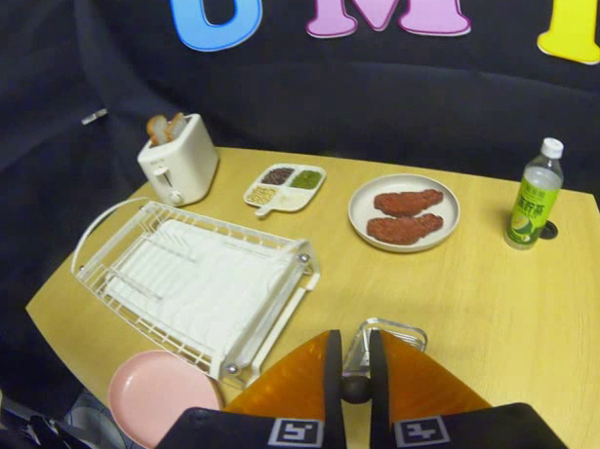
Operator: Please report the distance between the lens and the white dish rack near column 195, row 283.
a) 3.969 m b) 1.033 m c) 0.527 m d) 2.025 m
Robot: c)
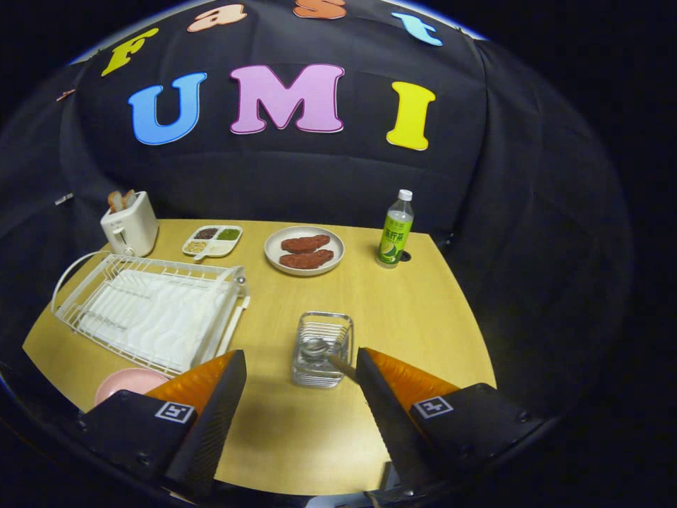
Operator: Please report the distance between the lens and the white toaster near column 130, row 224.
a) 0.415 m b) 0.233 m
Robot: a)
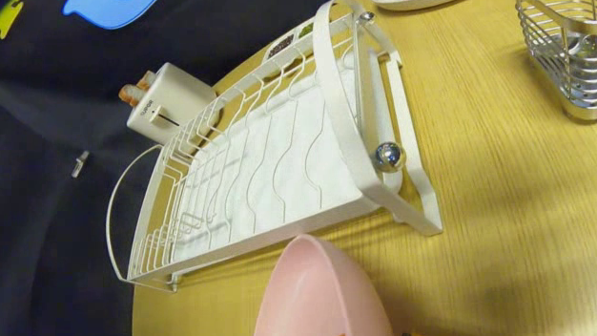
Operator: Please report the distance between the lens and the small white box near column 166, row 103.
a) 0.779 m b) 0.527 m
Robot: b)
